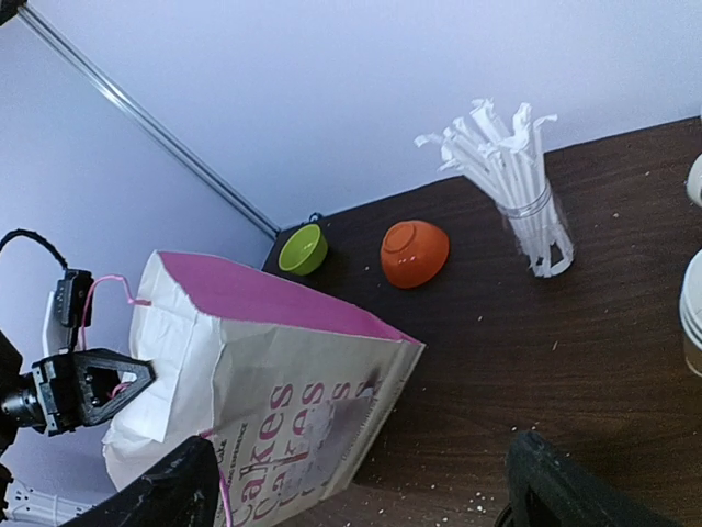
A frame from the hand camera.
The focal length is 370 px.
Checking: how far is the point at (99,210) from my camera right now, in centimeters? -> Roughly 67.1 centimeters.
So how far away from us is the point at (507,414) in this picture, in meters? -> About 0.355 meters.
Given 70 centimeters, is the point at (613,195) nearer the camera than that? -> yes
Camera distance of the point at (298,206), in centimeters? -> 90.1 centimeters from the camera.
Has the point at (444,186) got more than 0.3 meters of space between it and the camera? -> yes
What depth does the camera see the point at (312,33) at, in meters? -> About 0.510 meters.
